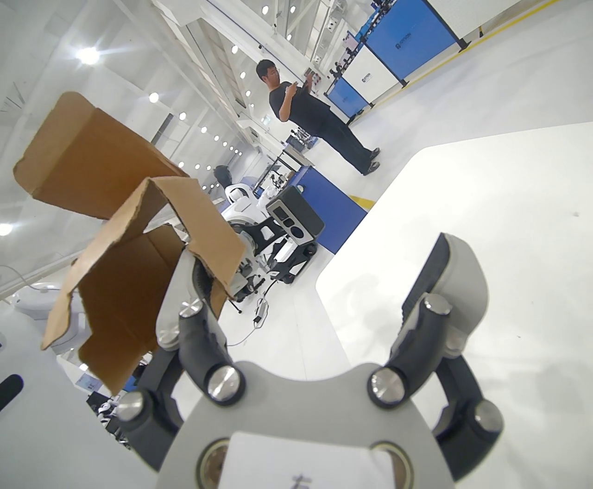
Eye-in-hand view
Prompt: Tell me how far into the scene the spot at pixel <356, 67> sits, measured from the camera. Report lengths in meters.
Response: About 4.23 metres.

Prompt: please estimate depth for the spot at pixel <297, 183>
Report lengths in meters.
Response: About 1.48 metres.

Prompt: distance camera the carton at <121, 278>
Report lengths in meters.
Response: About 0.15 metres.

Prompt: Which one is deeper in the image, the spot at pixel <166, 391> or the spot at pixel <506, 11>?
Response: The spot at pixel <506, 11>.

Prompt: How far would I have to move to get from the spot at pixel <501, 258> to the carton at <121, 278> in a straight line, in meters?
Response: About 0.47 metres.

